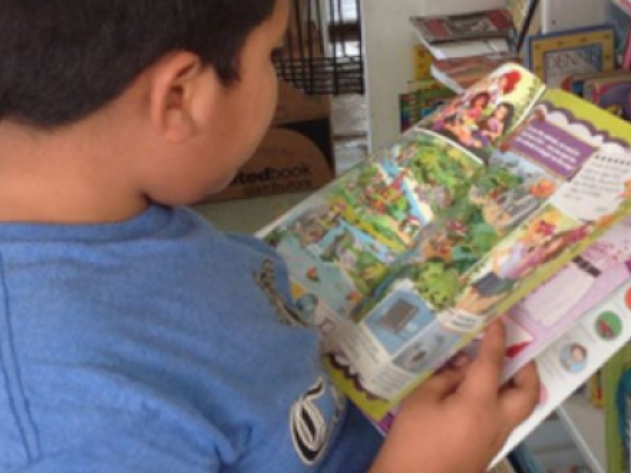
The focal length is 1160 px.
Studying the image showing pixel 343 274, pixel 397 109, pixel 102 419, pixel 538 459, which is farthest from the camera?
pixel 397 109

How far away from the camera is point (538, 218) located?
40.3 inches

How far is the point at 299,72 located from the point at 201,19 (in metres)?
3.26

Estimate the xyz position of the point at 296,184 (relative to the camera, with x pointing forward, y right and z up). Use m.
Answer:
(3.74, -0.06, 0.17)

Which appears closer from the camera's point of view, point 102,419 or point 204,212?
point 102,419

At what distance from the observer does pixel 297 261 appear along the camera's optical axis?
3.83 ft

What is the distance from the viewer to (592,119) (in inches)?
42.9

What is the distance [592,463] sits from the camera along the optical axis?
65.1 inches

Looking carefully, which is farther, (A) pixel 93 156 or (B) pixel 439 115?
(B) pixel 439 115

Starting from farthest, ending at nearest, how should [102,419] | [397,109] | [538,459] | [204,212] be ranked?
[204,212], [397,109], [538,459], [102,419]

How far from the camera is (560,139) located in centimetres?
109

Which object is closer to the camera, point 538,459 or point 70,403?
point 70,403

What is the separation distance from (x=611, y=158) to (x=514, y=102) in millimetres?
155

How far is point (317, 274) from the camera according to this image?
3.79ft

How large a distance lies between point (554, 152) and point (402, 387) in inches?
10.5

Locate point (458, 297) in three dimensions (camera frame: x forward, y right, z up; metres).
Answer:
(1.03, 0.13, -0.05)

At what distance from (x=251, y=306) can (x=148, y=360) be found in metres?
0.14

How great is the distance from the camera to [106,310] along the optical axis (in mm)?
750

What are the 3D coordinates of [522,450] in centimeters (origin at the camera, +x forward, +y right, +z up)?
(205, 36, -38)

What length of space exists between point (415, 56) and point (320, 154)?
1.03 m

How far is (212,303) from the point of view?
2.72 feet

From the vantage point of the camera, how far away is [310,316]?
1121 mm

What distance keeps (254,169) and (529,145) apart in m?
2.62
